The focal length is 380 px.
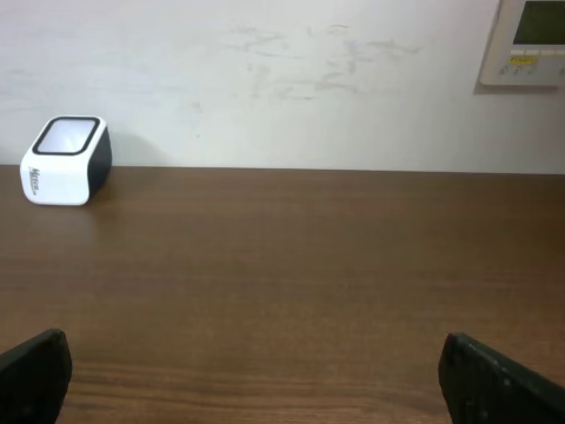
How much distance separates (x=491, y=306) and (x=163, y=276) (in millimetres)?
317

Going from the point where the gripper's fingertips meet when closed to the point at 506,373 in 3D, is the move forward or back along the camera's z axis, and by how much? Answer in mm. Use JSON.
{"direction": "back", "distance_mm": 20}

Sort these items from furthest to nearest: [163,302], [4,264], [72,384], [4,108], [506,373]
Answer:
[4,108]
[4,264]
[163,302]
[72,384]
[506,373]

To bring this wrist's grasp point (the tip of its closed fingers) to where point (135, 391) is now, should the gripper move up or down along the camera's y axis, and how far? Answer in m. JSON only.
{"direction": "down", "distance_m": 0.095}

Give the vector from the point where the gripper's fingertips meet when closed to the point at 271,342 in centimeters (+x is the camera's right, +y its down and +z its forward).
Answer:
(-0.2, 7.3, 22.1)

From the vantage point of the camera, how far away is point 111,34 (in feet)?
1.717

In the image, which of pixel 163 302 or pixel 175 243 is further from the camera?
pixel 175 243

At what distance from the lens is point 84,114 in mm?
576

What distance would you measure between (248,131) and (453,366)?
0.548m

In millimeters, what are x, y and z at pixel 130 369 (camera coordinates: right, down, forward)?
(-116, 120, 282)

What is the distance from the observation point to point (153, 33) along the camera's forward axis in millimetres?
526

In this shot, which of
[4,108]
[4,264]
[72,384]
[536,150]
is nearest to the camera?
[72,384]

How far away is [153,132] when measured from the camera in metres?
0.597

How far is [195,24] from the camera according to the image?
0.525 meters

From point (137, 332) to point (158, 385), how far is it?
0.190 ft

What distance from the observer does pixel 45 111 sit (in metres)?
0.570

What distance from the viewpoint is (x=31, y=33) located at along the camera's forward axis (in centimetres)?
51.5

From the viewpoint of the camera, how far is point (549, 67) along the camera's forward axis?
57.1 cm

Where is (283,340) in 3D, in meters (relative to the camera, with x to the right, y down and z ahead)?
(0.000, 0.107, 0.318)

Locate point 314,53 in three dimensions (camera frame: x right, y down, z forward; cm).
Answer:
(4.6, -22.8, 55.3)

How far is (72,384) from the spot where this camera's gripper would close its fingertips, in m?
0.243

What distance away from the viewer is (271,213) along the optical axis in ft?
1.652

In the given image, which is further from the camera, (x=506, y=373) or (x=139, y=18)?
(x=139, y=18)

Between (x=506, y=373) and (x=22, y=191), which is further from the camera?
(x=22, y=191)

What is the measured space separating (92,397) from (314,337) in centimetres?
17.6

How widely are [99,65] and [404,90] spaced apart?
1.496ft

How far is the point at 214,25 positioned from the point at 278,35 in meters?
0.090
